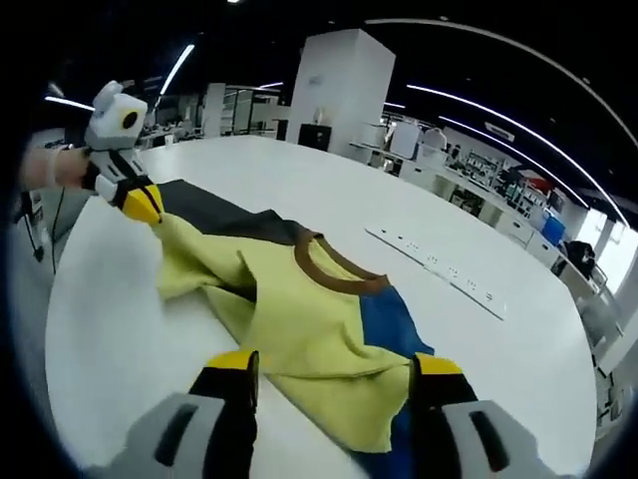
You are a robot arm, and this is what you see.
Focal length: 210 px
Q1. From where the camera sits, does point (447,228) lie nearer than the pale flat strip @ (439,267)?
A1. no

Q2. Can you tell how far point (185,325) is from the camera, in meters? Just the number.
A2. 0.152

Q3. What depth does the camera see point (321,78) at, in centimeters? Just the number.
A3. 210.1

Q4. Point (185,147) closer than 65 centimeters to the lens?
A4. no

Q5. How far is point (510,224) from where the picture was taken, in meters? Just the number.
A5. 1.455

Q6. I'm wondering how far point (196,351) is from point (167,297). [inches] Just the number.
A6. 2.4

